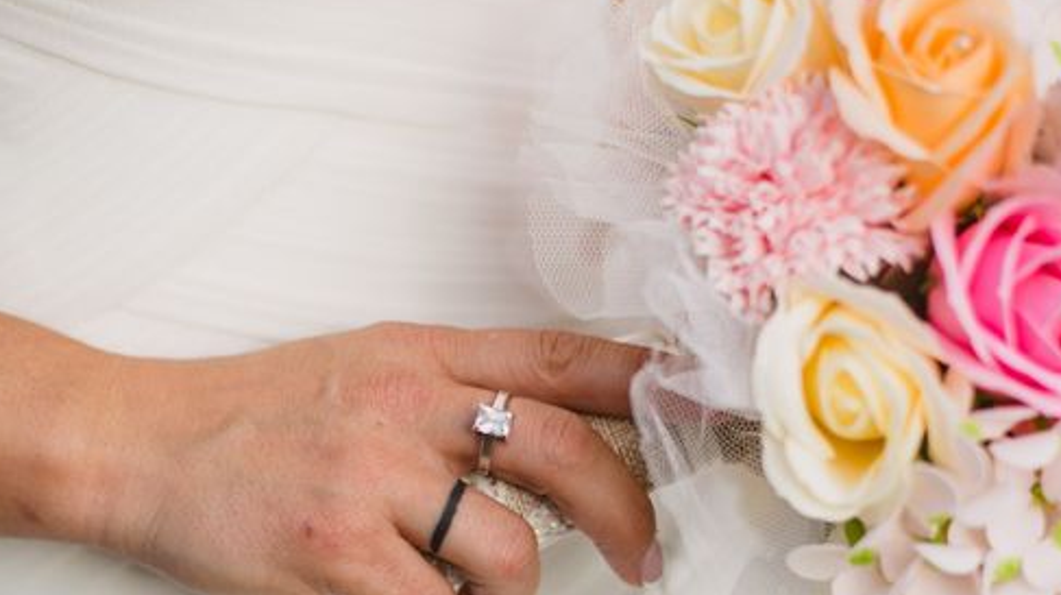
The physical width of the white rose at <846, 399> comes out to 0.07 metres.
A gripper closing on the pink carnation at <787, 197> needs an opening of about 0.07 metres.
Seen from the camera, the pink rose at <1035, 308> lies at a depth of 0.50 metres.
